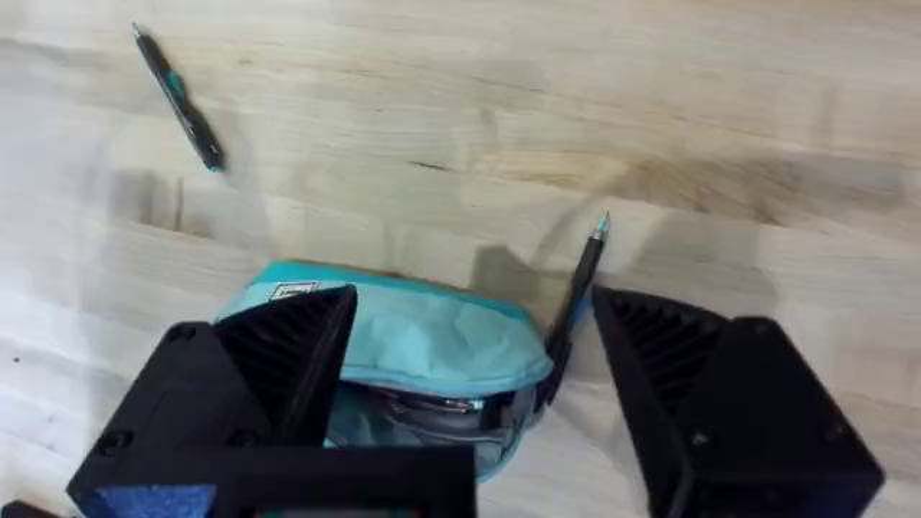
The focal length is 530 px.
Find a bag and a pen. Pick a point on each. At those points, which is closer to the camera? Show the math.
Bag: pixel (449, 364), depth ≈ 30.4 cm
Pen: pixel (557, 343), depth ≈ 36.2 cm
Comparison: 30.4 < 36.2
Closer to the camera: bag
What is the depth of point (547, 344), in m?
0.364
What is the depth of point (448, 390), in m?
0.300
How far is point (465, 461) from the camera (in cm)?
10.8
